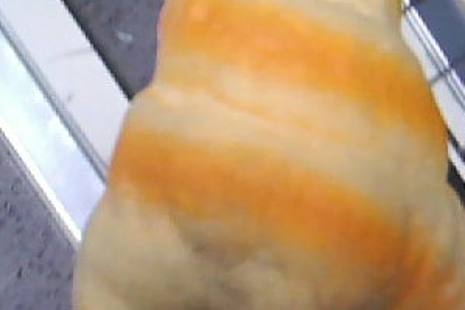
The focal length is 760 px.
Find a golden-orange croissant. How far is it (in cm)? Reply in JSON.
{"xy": [280, 209], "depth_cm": 11.2}
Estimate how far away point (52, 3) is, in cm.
24.7
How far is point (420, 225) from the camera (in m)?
0.126
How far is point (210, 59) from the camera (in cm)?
12.3
